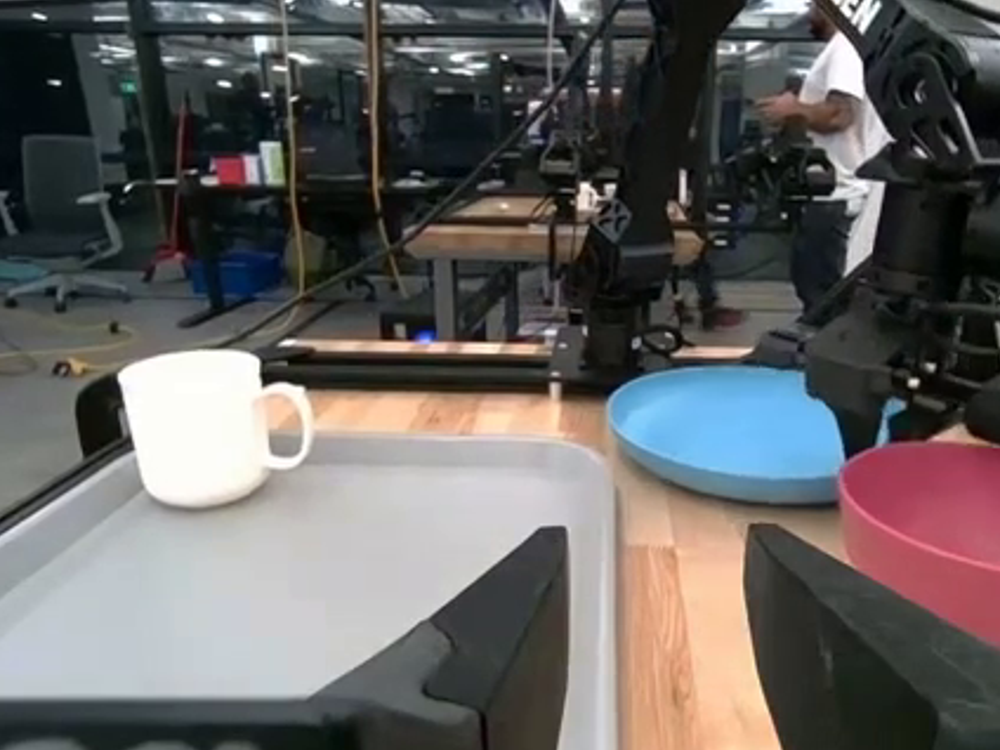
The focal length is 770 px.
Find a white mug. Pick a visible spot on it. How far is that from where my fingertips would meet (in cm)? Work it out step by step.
Where the fingertips would meet: pixel (666, 561), depth ~ 11.0 cm
White mug: pixel (194, 395), depth ~ 52.5 cm
Forward = object depth - fingertip depth = 52.5 - 11.0 = 41.5 cm
Right of the fingertips ~ -28.7 cm
Down from the fingertips ~ -4.2 cm
Total distance = sqrt(forward**2 + right**2 + down**2) = sqrt(41.5**2 + (-28.7)**2 + (-4.2)**2) = 50.6 cm
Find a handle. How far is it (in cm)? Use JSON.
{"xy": [284, 463], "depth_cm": 59.5}
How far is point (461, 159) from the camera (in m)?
4.279
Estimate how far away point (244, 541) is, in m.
0.512
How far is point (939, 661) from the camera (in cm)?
6.7
